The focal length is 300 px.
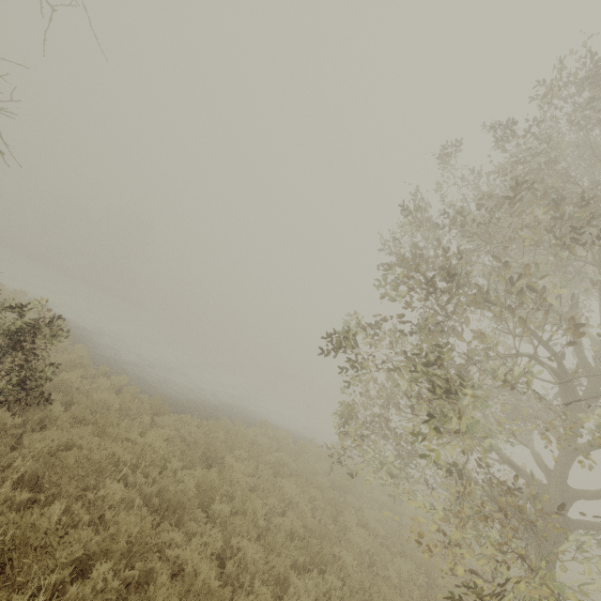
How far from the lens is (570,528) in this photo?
677cm

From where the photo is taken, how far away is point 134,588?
4.16 metres

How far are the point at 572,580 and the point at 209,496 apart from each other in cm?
1687

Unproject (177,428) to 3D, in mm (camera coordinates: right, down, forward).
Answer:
(-3960, 4142, 9711)

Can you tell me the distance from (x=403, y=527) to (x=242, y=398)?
510 inches

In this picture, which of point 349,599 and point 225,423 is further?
point 225,423

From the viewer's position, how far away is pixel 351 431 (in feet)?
28.2

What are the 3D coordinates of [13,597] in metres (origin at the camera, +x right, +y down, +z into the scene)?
(-2.99, 3.10, 3.13)

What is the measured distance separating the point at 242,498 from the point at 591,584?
587 centimetres

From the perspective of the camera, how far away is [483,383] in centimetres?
565

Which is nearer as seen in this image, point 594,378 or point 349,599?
point 349,599

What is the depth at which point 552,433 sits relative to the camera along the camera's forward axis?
7.82 metres

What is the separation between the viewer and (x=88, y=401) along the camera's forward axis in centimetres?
785

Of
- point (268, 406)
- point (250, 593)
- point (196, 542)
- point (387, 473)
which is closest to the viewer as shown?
point (250, 593)

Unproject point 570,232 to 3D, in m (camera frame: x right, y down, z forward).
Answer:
(4.68, -1.18, 5.21)

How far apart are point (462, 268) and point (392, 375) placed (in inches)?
178

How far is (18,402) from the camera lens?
6.54 meters

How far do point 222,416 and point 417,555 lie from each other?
27.6ft

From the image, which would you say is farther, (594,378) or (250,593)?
(594,378)

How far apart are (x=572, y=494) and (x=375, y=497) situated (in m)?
6.69

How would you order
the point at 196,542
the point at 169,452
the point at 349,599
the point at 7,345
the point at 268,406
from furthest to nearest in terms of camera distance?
1. the point at 268,406
2. the point at 169,452
3. the point at 7,345
4. the point at 349,599
5. the point at 196,542
